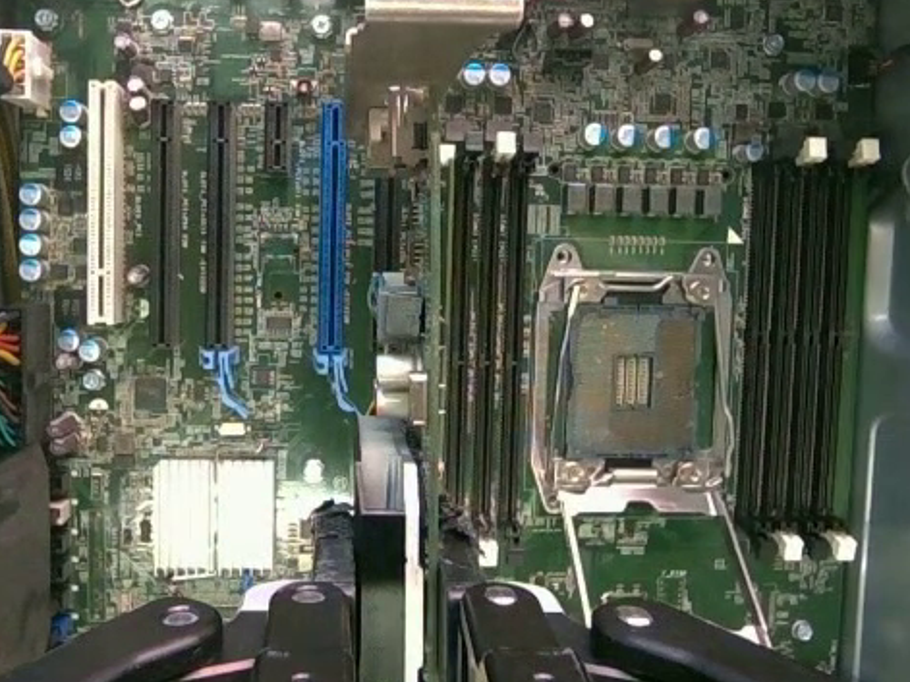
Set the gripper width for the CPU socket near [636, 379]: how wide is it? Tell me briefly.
roughly 7.6 centimetres

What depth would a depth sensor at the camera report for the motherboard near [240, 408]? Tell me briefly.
Depth: 27.1 centimetres.

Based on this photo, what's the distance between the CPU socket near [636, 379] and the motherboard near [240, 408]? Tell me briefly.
Close to 15.0 centimetres.

